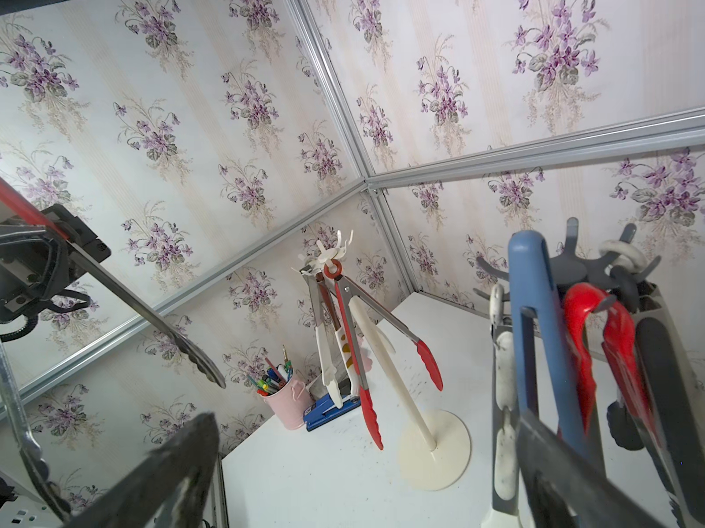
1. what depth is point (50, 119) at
0.578 meters.
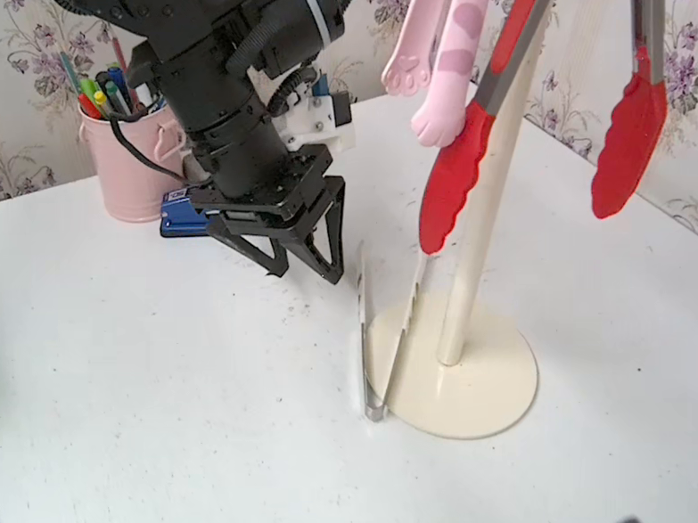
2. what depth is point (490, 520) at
0.423 meters.
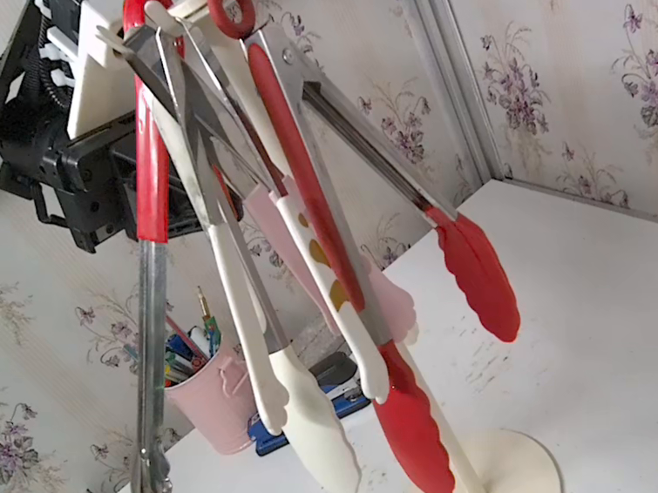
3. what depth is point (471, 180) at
0.935 meters.
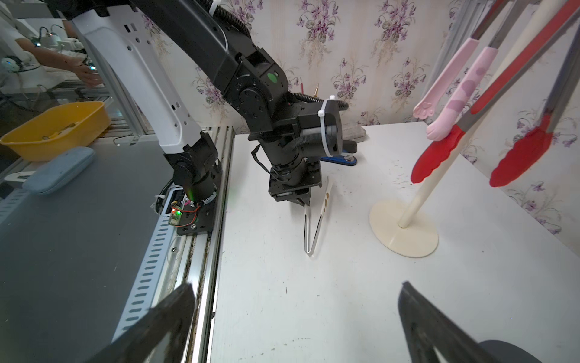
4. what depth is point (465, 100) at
0.231 meters.
